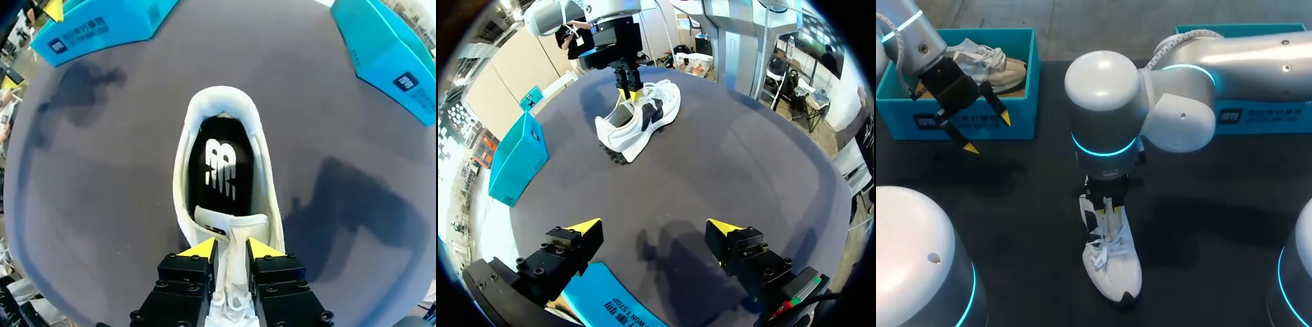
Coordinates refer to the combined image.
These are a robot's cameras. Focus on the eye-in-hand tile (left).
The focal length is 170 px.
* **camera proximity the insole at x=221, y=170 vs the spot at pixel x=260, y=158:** the spot at pixel x=260, y=158
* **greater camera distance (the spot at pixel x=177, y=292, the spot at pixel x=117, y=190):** the spot at pixel x=117, y=190
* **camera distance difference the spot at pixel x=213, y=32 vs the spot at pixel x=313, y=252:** 6.1 centimetres
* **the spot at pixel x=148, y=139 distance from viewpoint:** 21.9 centimetres
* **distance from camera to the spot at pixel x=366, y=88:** 22.9 centimetres
